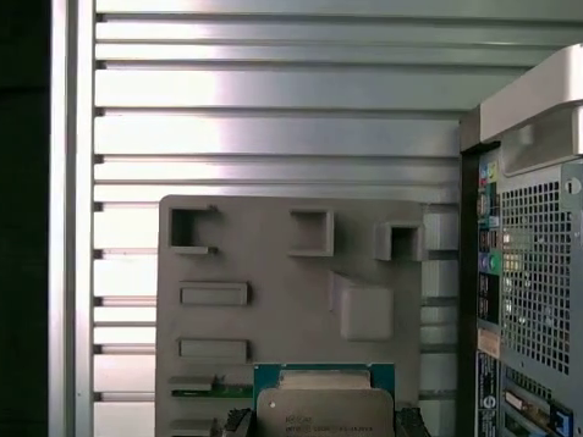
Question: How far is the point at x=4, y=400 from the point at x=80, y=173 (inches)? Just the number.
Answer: 42.1

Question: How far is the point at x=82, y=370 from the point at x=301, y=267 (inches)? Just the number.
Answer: 7.9

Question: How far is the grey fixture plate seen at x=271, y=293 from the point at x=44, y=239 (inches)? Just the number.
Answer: 39.7

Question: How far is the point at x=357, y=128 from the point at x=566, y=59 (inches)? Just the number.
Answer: 7.1

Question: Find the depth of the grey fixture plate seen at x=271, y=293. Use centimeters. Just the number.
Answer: 39.6

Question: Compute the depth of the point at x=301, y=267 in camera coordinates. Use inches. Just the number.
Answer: 15.6

